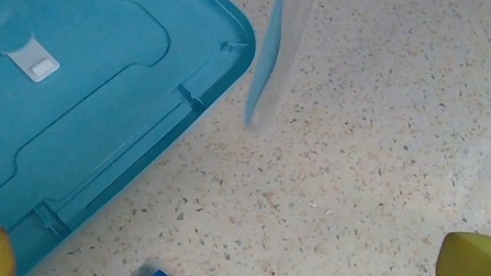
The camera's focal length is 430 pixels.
Query: If the lid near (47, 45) were moved farther out on its current side of the gripper, which way would it go in the image, left or right?
Result: left
Query: To measure how far the lid is from the gripper, holding the tape's zero end at the gripper, which way would the tape run as seen from the camera, left or right?
Result: left
